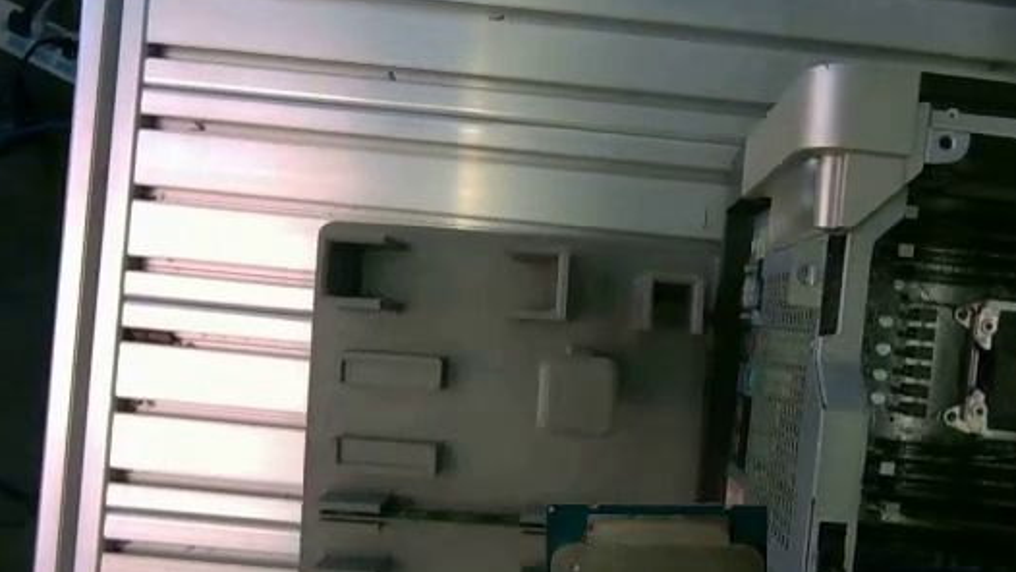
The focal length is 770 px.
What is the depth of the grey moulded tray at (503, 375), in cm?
42.4
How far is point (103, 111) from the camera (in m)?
0.423
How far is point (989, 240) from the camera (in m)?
0.415
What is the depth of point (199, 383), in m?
0.426
